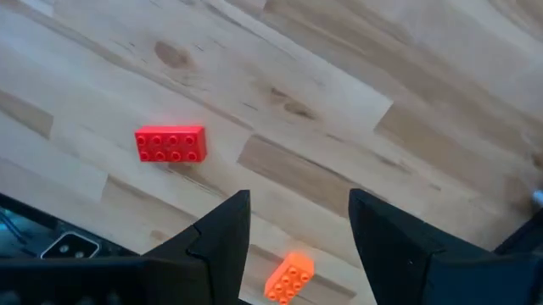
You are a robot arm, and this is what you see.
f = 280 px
With pixel rows counted downward from the top edge, which has the larger row number, the orange block at column 291, row 276 or the red studded block at column 168, row 143?
A) the red studded block B) the orange block
=> B)
With x increasing toward the image's left edge, which of the red studded block at column 168, row 143 or the orange block at column 291, row 276 has the smaller x?
A) the red studded block B) the orange block
=> B)
Starting at the orange block at column 291, row 276 and applying the offset to the red studded block at column 168, row 143 twice, on which side of the red studded block at column 168, row 143 do you land, right or left?
A) left B) right
=> A)
